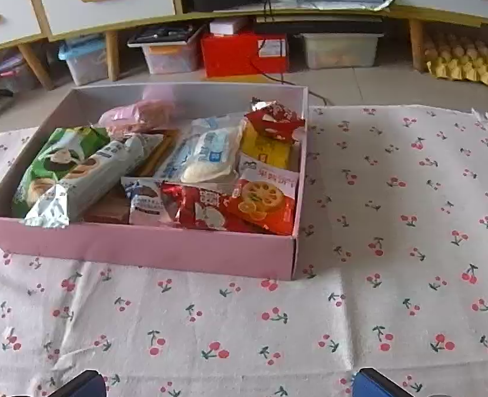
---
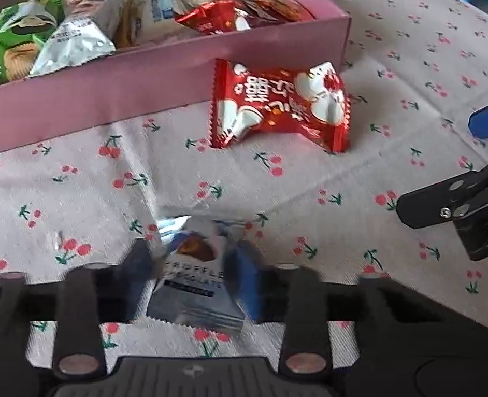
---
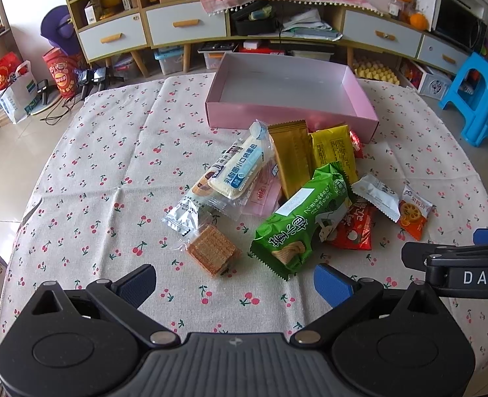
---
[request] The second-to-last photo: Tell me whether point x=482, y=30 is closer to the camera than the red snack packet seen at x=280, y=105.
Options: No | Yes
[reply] No
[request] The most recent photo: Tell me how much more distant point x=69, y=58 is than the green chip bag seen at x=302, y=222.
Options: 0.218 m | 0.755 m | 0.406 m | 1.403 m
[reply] 0.755 m
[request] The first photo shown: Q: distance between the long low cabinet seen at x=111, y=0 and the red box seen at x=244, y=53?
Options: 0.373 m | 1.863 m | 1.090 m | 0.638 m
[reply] 0.373 m
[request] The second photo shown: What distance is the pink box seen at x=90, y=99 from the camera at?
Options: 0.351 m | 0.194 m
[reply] 0.194 m
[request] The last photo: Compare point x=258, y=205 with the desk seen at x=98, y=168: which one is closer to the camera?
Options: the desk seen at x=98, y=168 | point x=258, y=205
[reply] point x=258, y=205
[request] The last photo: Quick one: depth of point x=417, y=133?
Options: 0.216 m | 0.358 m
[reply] 0.358 m
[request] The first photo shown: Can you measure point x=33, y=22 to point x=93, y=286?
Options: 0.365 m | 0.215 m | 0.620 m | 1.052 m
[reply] 1.052 m
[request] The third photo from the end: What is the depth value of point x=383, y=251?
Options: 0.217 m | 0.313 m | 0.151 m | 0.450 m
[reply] 0.313 m
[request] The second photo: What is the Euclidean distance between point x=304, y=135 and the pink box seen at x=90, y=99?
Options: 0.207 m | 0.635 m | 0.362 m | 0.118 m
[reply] 0.118 m
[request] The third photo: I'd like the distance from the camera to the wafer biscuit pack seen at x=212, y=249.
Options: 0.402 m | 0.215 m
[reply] 0.215 m
